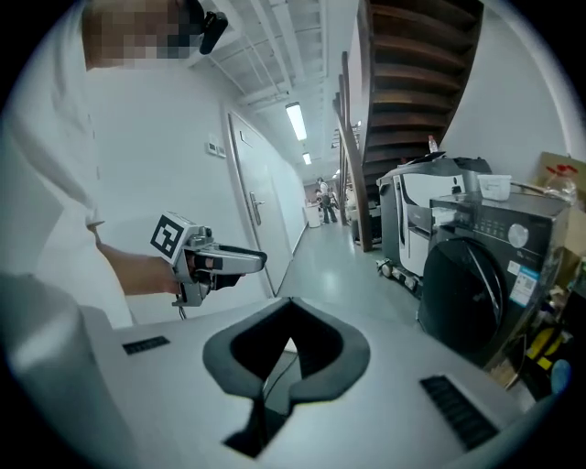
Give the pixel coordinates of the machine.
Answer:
[476, 279]

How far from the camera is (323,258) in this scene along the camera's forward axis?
2.150m

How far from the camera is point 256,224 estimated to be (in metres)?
1.359

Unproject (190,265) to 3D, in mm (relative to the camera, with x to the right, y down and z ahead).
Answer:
(-159, 55, 181)

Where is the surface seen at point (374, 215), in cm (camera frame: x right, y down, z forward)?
(132.2, -22.9, 205.7)

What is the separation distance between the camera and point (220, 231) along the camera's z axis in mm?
888

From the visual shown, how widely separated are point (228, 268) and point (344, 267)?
1.784m

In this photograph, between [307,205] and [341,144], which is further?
[307,205]

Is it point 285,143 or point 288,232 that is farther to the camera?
point 285,143

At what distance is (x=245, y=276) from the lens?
3.551 feet

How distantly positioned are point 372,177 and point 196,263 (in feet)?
7.927

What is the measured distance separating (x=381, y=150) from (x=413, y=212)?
1.636m

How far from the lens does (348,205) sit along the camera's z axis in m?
2.347

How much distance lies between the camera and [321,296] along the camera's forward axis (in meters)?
1.336

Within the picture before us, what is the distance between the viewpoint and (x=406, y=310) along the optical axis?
822mm

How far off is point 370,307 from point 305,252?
166.5cm

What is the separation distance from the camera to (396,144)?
4.598ft

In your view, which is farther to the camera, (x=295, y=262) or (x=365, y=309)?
(x=295, y=262)
